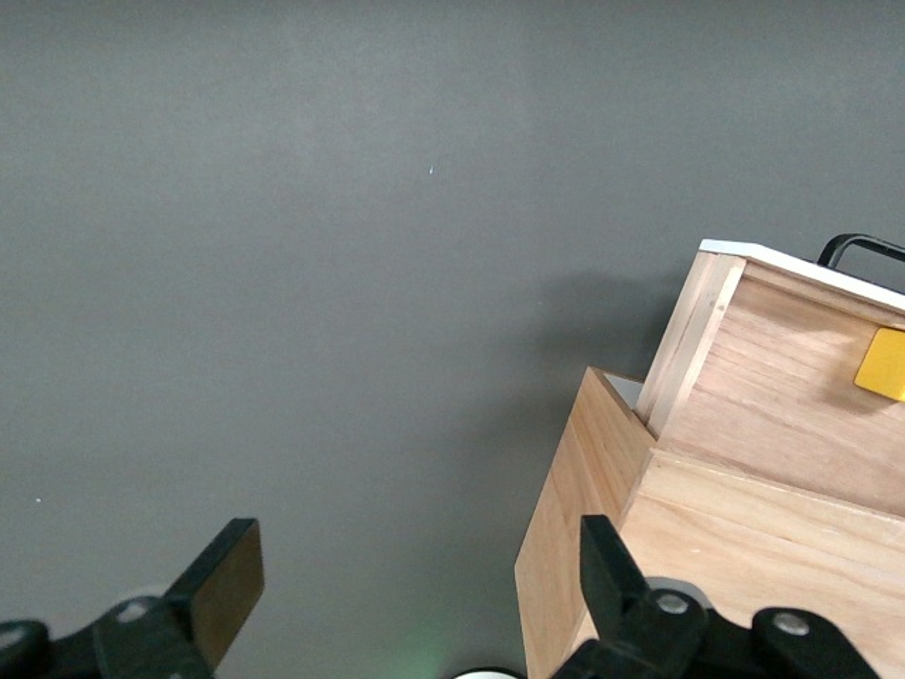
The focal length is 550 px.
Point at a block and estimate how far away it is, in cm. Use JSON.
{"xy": [881, 375], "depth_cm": 42.1}
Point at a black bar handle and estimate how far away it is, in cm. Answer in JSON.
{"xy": [830, 255], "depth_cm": 38.6}
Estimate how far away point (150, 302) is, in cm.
56.5
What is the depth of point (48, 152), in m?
0.527
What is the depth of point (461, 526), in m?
0.628
